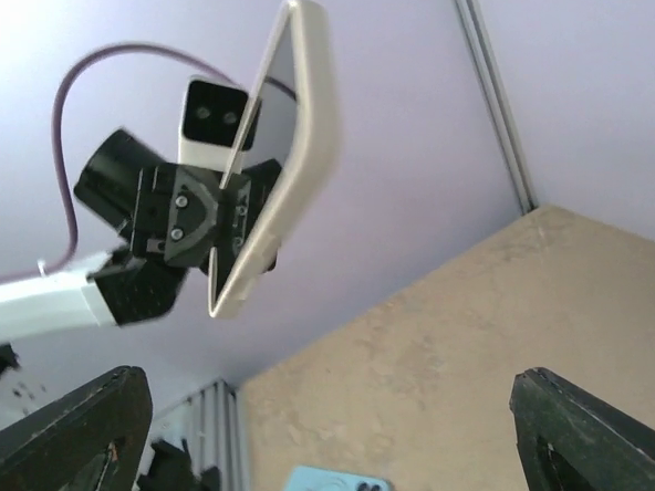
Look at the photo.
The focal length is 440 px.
Point [555, 469] sits 8.1 centimetres from the camera.
Point [68, 113] sits 65.4 centimetres from the camera.
Point [116, 446] sits 8.3 centimetres from the camera.
